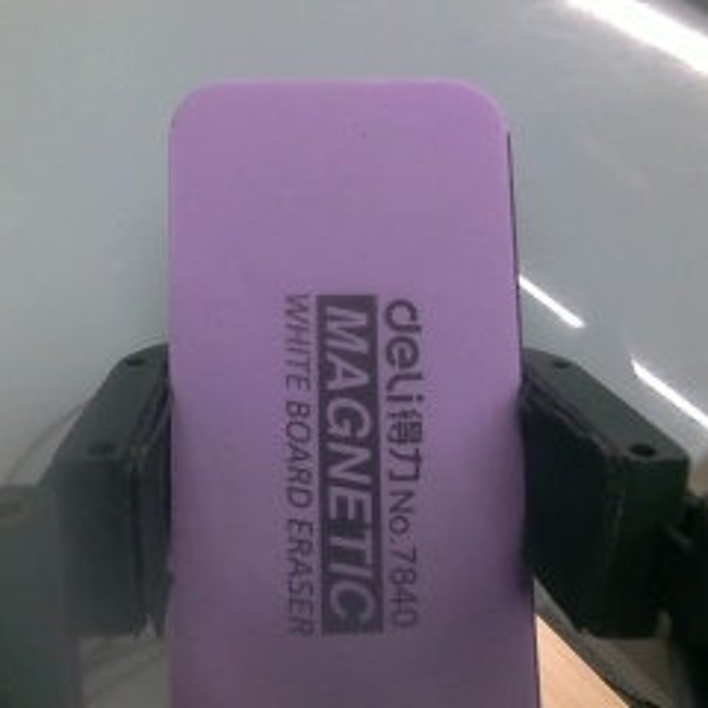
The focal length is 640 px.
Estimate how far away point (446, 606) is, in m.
0.085
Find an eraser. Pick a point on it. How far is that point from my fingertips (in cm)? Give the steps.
Where the fingertips would meet: pixel (332, 390), depth ~ 11.2 cm
Eraser: pixel (349, 597), depth ~ 8.5 cm
Forward = object depth - fingertip depth = 8.5 - 11.2 = -2.7 cm
Right of the fingertips ~ 0.0 cm
Down from the fingertips ~ 2.6 cm
Total distance = sqrt(forward**2 + right**2 + down**2) = sqrt((-2.7)**2 + 0.0**2 + 2.6**2) = 3.7 cm
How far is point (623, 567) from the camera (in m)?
0.071
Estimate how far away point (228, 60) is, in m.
0.148
